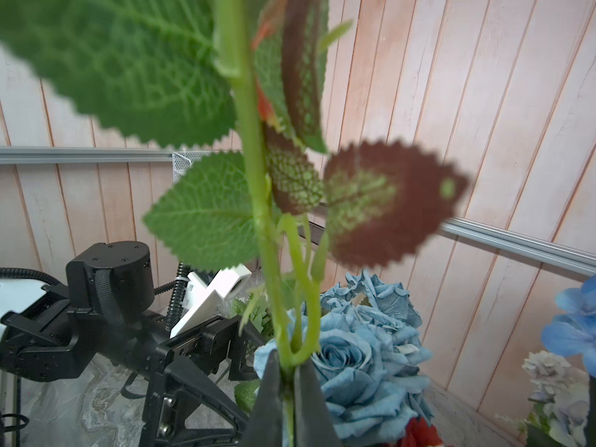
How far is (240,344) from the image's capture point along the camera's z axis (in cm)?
29.3

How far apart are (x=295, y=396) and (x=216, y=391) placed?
0.160 metres

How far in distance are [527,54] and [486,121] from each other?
11.1 cm

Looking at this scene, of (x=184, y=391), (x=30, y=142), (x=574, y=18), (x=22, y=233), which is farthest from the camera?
(x=22, y=233)

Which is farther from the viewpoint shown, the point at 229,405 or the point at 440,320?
the point at 440,320

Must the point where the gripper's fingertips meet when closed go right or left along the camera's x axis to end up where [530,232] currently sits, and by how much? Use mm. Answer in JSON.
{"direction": "right", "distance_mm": 450}

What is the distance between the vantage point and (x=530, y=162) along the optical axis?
48.9cm

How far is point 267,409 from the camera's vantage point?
6.2 centimetres

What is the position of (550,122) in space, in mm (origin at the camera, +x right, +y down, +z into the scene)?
(444, -168, 462)

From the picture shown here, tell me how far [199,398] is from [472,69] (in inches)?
26.85

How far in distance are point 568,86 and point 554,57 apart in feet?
0.172

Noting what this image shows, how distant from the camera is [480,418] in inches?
22.69

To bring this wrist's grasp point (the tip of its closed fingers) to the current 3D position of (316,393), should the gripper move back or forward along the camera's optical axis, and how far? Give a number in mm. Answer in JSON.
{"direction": "back", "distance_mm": 25}

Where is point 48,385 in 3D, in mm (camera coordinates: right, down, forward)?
(-524, 318, 498)

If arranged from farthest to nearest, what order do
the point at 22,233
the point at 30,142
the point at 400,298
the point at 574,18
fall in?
the point at 22,233 > the point at 30,142 > the point at 574,18 > the point at 400,298

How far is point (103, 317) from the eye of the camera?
24.1cm

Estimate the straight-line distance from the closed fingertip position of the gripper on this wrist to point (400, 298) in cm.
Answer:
19.5

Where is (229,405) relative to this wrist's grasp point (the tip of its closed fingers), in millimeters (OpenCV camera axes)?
(-46, 81, 94)

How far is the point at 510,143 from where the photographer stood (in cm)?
50.2

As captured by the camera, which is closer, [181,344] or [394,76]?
[181,344]

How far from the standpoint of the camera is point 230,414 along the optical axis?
0.187 metres

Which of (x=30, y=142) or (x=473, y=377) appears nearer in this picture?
(x=30, y=142)

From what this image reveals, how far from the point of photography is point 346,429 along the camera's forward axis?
0.467 feet

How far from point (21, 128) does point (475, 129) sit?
0.933m

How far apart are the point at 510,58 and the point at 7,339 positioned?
819 millimetres

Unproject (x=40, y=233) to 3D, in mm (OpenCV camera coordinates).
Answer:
(-595, 21, 543)

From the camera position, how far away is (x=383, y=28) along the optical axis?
612mm
